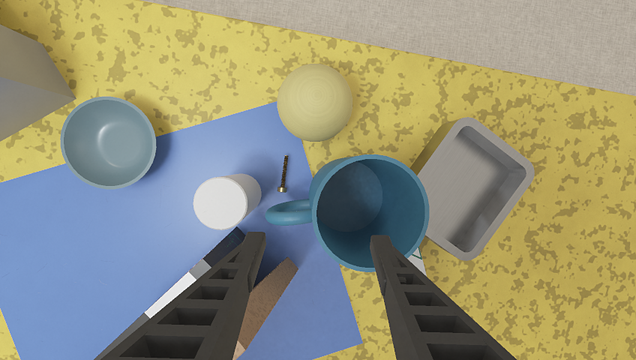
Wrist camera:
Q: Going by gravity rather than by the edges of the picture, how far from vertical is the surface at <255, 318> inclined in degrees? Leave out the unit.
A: 0
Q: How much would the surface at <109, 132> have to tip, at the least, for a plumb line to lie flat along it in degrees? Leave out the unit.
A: 90
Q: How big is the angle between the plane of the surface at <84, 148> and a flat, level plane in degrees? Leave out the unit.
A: 49
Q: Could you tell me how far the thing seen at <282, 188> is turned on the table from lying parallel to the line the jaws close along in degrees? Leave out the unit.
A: 84
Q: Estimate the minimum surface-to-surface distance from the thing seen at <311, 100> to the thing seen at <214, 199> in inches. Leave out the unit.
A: 2
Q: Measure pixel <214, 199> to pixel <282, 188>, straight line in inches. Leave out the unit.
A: 3
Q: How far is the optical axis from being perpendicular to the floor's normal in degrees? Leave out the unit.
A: 86
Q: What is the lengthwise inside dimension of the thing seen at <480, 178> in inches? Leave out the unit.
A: 4
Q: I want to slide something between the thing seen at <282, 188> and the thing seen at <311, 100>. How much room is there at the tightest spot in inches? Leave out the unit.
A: 1
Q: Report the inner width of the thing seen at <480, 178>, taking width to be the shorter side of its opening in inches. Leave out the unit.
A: 3
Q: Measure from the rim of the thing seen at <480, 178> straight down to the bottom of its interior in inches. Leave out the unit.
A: 1
